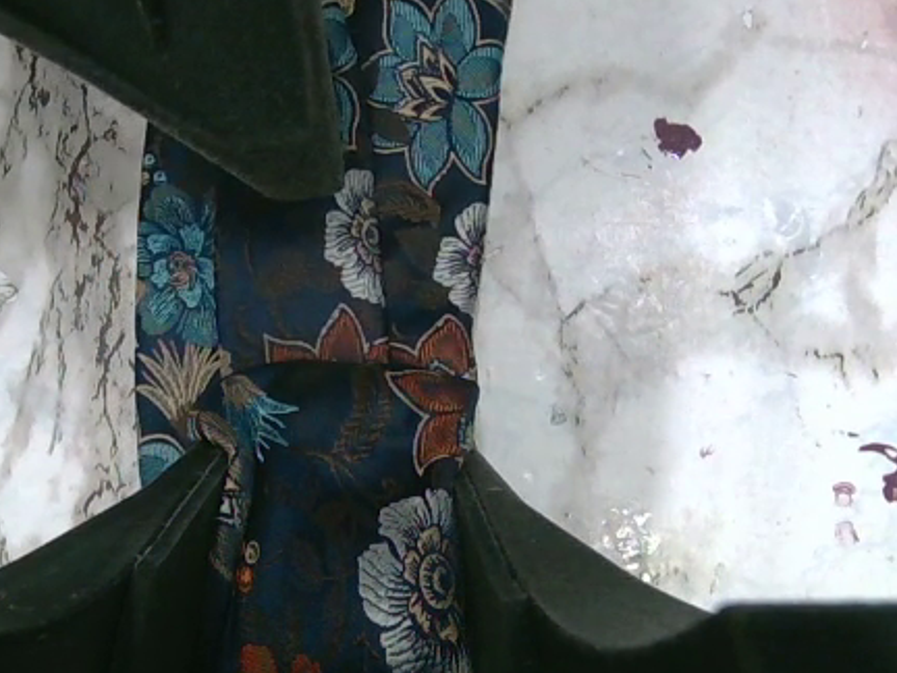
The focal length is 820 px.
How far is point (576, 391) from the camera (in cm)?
15.9
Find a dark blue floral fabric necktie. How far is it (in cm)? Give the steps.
Position in the image: (308, 327)
Endpoints: (137, 330), (471, 351)
Apparent span = √((471 − 137)² + (351 − 330)²) = 335 px
Real span ≈ 6.5 cm
Distance = focal length × real span ÷ apparent span = 820 × 6.5 ÷ 335 = 15.9 cm
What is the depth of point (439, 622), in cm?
10.8
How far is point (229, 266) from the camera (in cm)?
15.5
